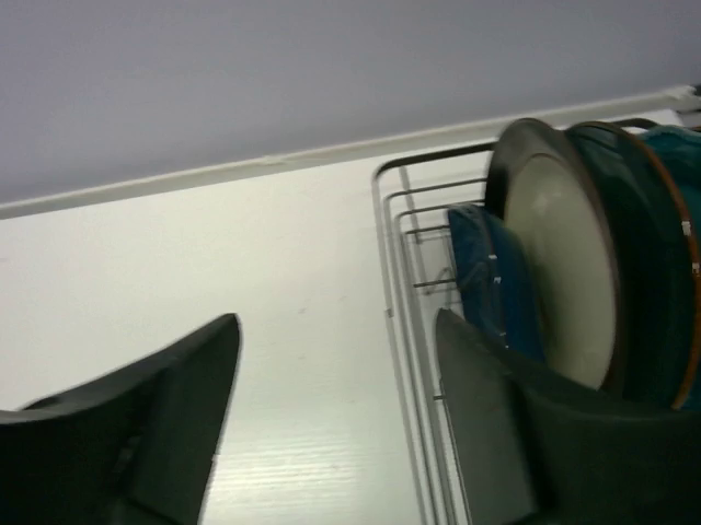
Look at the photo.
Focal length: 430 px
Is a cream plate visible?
Yes

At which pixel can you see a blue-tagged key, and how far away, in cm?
Blue-tagged key not found

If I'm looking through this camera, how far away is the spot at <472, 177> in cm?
50.9 centimeters

